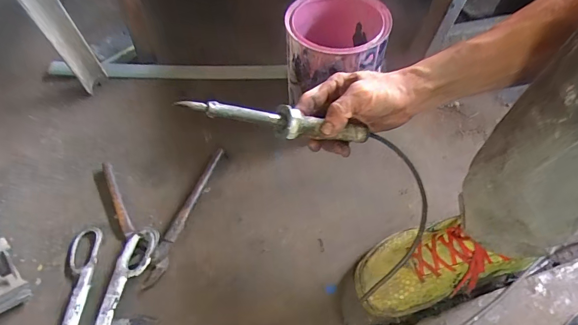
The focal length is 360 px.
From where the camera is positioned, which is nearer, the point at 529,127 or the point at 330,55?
the point at 529,127

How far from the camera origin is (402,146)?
0.642 meters

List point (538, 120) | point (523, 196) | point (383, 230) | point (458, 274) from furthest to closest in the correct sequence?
point (383, 230), point (458, 274), point (523, 196), point (538, 120)

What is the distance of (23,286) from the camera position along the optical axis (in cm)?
50.3

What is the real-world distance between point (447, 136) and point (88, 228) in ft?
2.093

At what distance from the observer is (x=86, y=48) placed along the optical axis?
0.711 metres

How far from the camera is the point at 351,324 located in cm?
50.5

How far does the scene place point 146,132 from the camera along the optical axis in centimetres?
70.6

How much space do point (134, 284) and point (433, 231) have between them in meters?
0.429

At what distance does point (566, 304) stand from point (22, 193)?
2.845ft

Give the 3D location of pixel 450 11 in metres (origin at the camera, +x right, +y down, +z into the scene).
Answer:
(0.269, -0.252, 0.603)

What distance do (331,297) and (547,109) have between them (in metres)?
0.363

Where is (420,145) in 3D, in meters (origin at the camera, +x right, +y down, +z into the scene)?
(0.236, -0.031, 0.649)

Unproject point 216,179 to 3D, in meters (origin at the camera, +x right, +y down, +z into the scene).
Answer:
(-0.126, 0.029, 0.630)

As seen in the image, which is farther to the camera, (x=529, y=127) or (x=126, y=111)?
(x=126, y=111)

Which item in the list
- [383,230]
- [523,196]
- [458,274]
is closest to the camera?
[523,196]

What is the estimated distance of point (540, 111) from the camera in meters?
0.291

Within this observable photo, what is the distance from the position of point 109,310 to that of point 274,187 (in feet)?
0.978

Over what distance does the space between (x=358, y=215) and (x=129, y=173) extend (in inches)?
16.05

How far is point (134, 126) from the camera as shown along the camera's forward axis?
719mm

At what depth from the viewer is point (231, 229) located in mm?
581

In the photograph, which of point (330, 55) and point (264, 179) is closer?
point (330, 55)

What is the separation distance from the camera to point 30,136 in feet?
2.261
